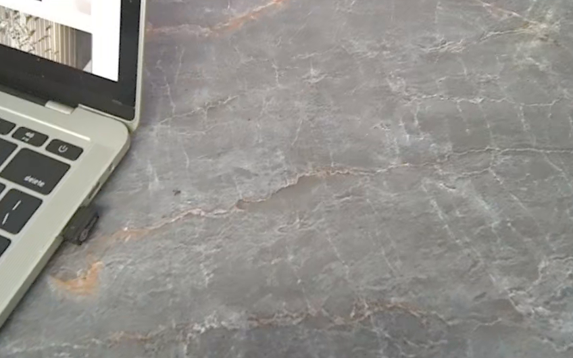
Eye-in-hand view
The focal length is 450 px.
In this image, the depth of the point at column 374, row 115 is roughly 22.5 centimeters.
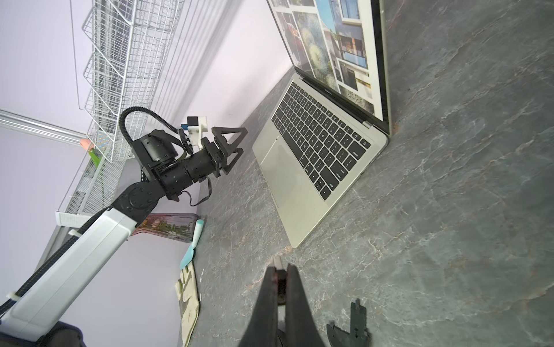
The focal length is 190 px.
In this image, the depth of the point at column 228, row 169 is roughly 44.1 centimeters.
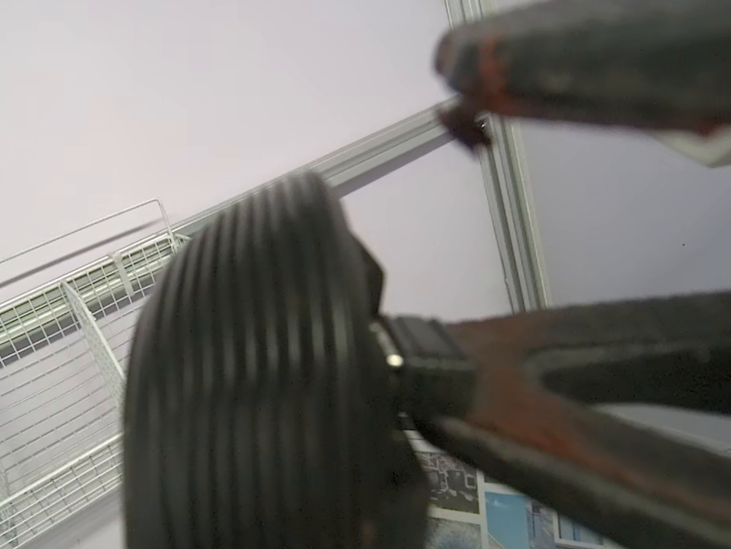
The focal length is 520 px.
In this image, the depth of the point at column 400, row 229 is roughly 69.0 centimeters.
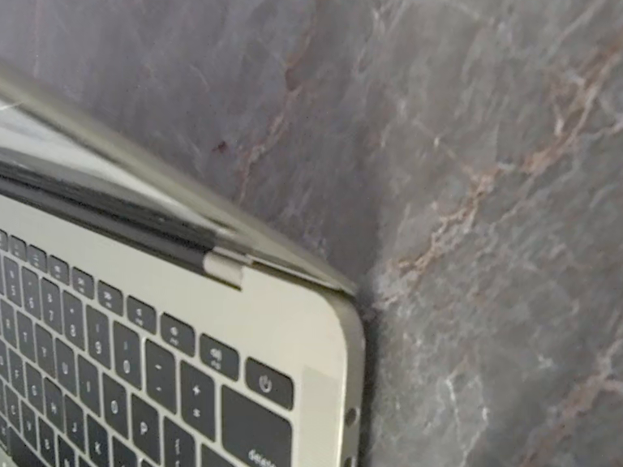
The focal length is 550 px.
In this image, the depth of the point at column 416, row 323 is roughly 10.0 centimeters.
